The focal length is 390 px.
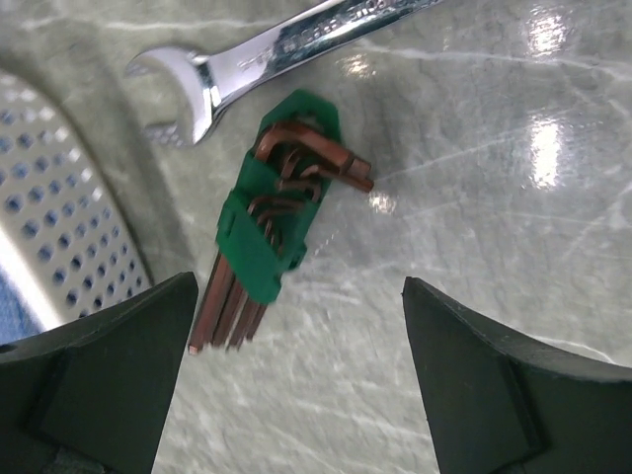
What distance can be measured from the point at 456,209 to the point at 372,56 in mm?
81

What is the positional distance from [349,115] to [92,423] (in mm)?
150

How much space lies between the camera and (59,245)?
0.566 ft

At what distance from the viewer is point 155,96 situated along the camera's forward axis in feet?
0.64

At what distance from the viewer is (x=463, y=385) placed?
92 mm

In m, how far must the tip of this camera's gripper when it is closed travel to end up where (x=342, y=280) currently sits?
0.07

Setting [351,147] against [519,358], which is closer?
[519,358]

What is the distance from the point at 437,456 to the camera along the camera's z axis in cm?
11.1

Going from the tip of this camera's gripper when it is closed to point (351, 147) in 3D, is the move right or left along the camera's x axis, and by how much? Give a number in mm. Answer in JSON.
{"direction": "right", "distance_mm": 23}

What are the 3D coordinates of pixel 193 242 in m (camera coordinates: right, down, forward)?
(-0.072, 0.002, 0.230)

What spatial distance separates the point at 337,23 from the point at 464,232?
0.11 m

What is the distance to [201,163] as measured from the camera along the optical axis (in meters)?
0.20

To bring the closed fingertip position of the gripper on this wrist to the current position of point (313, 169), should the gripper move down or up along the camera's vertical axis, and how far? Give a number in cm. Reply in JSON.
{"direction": "up", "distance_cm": 5.1}

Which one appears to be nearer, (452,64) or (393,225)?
(452,64)

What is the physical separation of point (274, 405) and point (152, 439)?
182 millimetres

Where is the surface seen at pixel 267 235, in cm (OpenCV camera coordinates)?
(-2.2, -0.2, 18.0)

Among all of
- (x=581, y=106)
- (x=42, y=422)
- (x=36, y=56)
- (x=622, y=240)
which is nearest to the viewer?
(x=42, y=422)

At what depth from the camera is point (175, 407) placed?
31.0 cm

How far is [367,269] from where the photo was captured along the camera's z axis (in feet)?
0.70

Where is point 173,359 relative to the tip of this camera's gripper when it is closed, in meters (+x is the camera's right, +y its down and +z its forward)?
(-0.041, 0.022, -0.022)

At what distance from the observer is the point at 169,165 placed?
0.690 feet

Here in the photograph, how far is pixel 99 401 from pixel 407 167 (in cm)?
15.2

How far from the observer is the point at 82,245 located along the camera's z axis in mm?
187

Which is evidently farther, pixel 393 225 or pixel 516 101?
pixel 393 225

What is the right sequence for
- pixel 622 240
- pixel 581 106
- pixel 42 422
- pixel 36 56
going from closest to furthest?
pixel 42 422, pixel 581 106, pixel 622 240, pixel 36 56

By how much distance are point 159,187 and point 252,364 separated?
0.13 m

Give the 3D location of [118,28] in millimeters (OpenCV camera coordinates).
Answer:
(-94, -101, 182)
